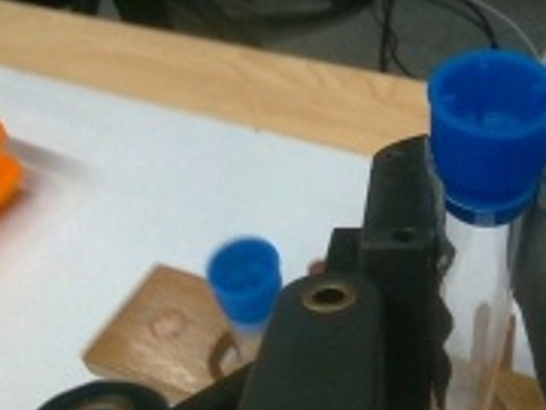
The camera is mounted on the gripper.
How far from the camera would you say the spot at pixel (195,280) is (millimetres)? Just the number.
Answer: 208
How far from the camera would you say the spot at pixel (89,141) is (millimetres)? Just the number.
Answer: 421
How far from the camera would you say the spot at pixel (523,241) is (millimetres)? Just the number.
Answer: 85
How far from the camera would you say the spot at pixel (59,271) is (millimetres)? Just the number.
Answer: 349
How far from the camera would you say the spot at pixel (544,16) is (millimetres)? Just the number.
Answer: 1514
